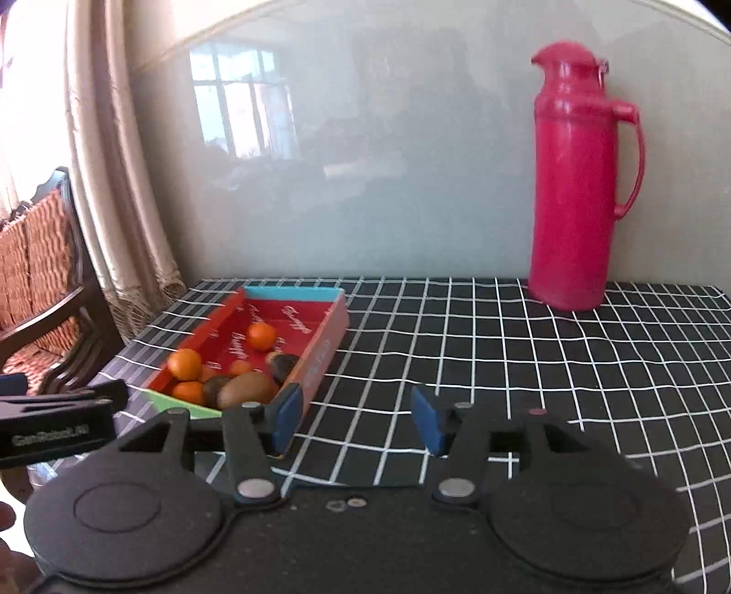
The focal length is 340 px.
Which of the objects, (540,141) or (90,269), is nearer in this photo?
(540,141)

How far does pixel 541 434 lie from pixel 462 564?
4.5 cm

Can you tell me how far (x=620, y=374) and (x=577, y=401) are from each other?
3.18 inches

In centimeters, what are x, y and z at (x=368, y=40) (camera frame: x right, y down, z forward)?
(1.6, -43.3, 42.2)

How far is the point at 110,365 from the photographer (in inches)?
17.81

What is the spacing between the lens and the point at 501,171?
1.556 feet

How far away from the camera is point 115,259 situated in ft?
2.039

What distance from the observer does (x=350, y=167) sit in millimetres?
543

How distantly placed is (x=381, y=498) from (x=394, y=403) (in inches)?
11.86

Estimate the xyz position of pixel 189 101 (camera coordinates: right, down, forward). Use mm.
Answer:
(-350, -434, 548)

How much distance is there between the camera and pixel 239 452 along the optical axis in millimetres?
67

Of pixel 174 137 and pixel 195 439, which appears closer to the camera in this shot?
pixel 195 439

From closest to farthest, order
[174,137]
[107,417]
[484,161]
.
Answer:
[107,417] < [484,161] < [174,137]

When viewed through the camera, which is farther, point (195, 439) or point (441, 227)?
point (441, 227)

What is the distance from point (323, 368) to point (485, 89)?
1.542ft

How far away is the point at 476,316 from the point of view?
0.461 metres

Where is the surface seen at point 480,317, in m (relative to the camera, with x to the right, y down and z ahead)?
(0.172, 0.011, 0.456)

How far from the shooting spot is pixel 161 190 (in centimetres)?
67.3

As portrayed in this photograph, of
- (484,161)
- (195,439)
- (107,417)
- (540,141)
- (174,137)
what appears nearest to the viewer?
(195,439)

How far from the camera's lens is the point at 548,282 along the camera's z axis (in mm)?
446

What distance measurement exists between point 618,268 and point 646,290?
6.8 centimetres

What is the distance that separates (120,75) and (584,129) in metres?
0.862

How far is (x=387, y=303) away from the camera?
0.523 meters
